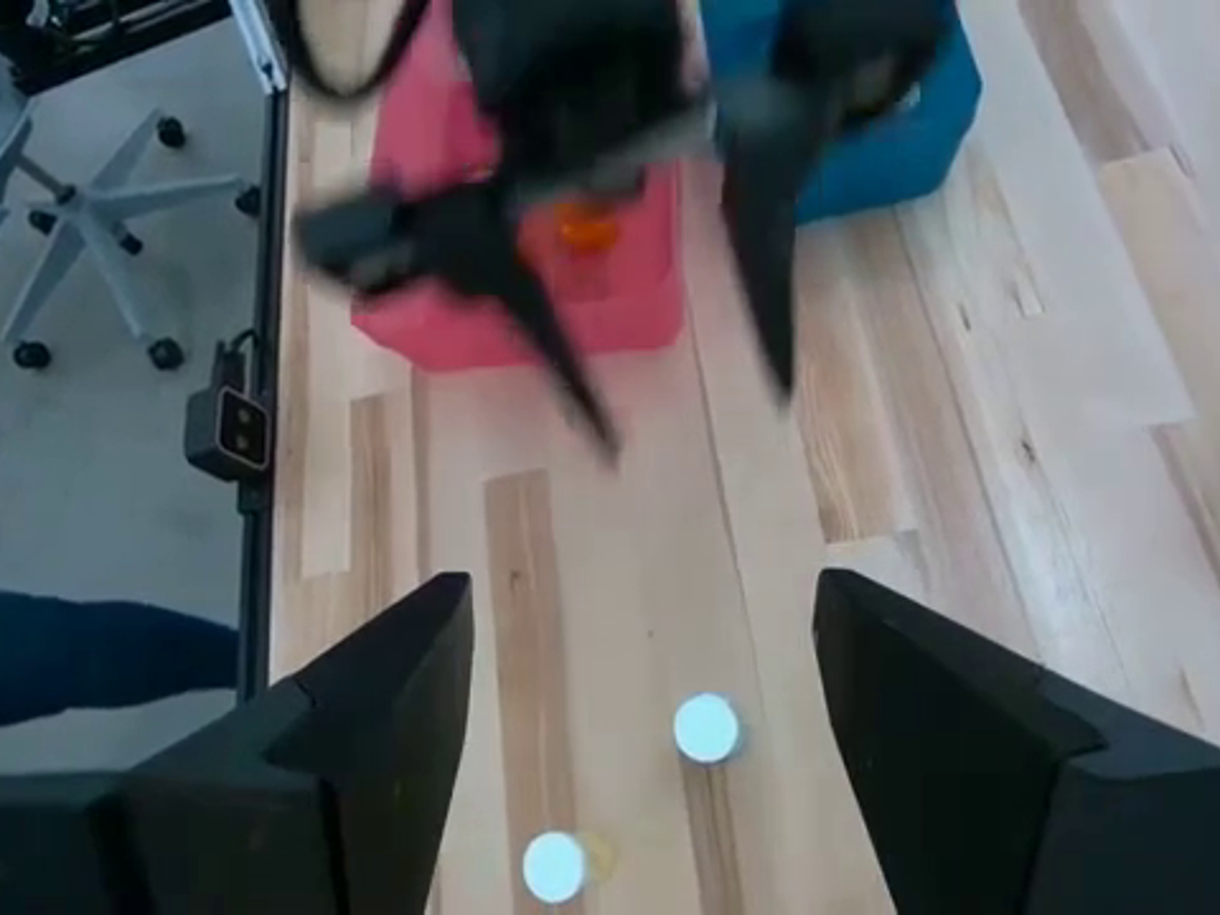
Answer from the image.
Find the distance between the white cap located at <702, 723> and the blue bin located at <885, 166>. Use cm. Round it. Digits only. 30
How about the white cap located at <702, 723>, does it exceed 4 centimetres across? No
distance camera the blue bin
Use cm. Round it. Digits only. 43
